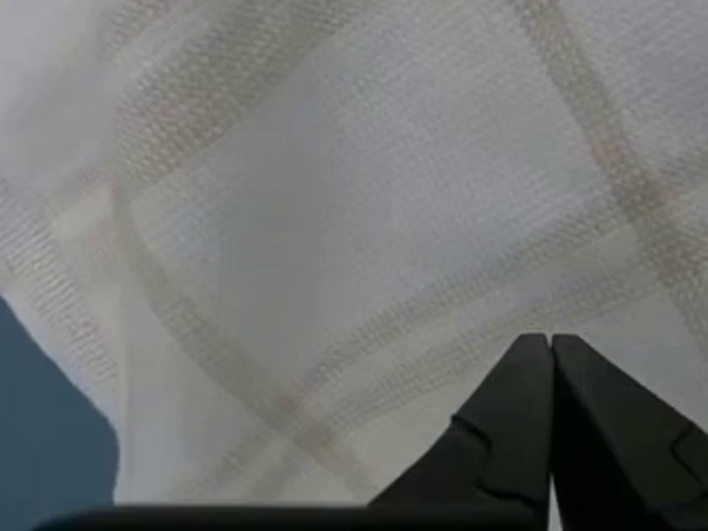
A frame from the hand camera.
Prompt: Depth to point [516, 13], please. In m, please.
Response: 0.110 m.

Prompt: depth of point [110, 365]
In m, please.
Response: 0.169 m.

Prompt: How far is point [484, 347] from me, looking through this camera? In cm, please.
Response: 13.3 cm.

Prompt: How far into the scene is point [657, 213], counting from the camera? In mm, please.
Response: 111 mm.

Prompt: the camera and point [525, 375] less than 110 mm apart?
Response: Yes.

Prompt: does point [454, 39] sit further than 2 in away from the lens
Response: Yes.

